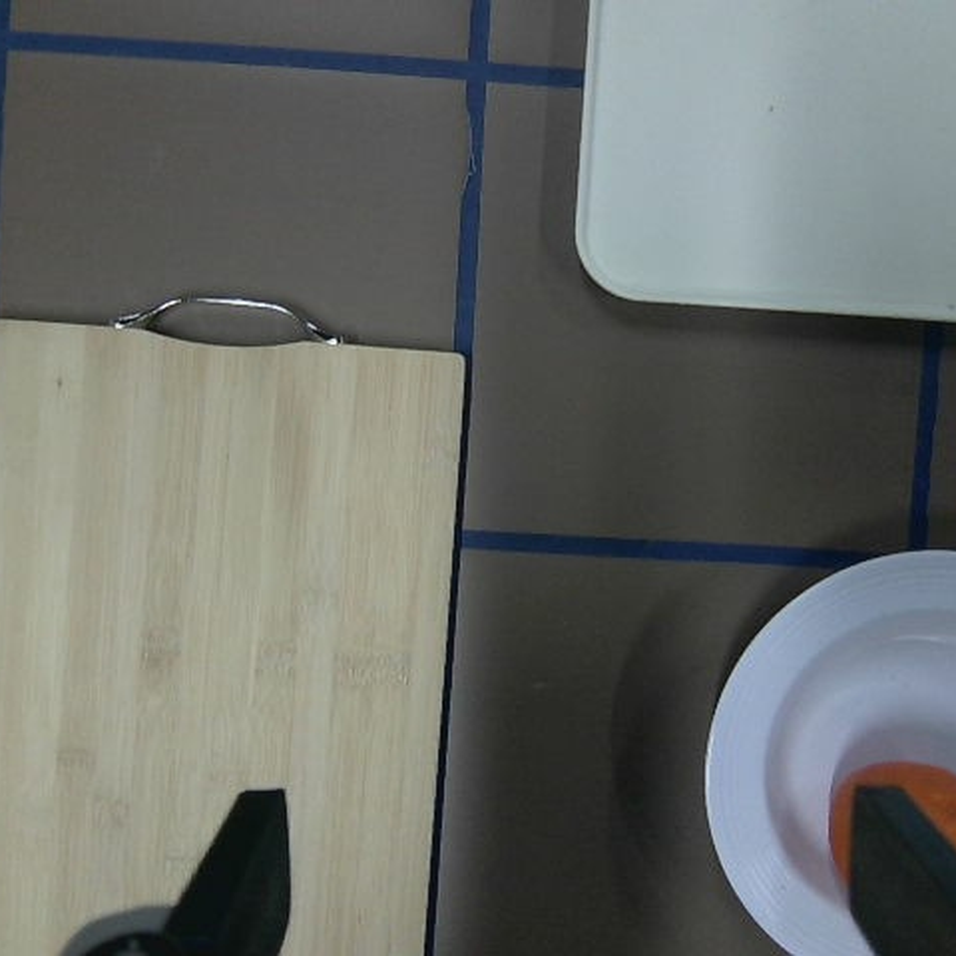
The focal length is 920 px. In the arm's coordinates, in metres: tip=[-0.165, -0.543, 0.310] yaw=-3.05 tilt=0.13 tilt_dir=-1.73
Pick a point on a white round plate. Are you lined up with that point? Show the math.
White round plate: at (947, 658)
Where the gripper would land: (500, 599)
Offset right in the picture ~ 0.229 m
Offset up in the picture ~ -0.036 m
Picture right, in the arm's axes = (cos(yaw), sin(yaw)) = (cos(-3.05), sin(-3.05)) = (-0.996, -0.091)
Picture up, in the arm's axes = (-sin(yaw), cos(yaw)) = (0.091, -0.996)
Move = offset right * picture right + offset up * picture up = 0.229 * (-0.996, -0.091) + (-0.036) * (0.091, -0.996) = (-0.231, 0.015) m
New position = tip + move = (-0.165, -0.543) + (-0.231, 0.015) = (-0.396, -0.528) m
Length of the move = sqrt((-0.231)**2 + 0.015**2) = 0.231 m
Lined up (within 0.02 m)? 0.231 >= 0.02, so no
